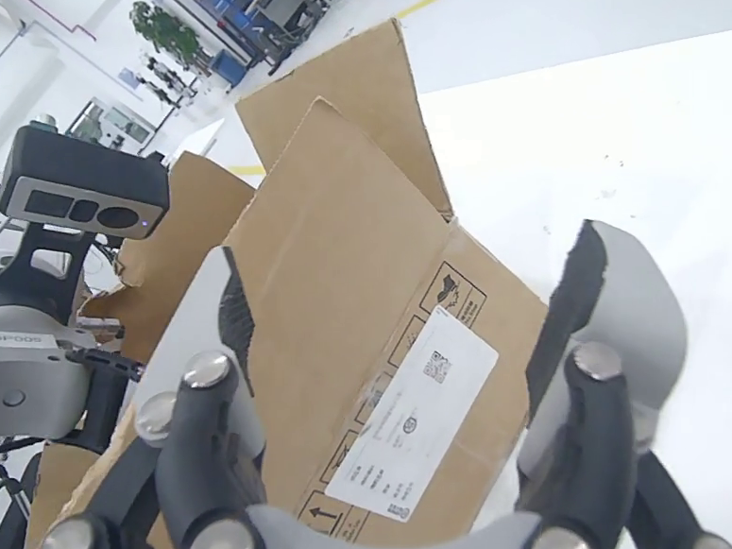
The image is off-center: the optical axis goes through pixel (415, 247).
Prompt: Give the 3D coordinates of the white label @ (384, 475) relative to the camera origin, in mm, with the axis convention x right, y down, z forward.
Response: (-9, 136, 280)

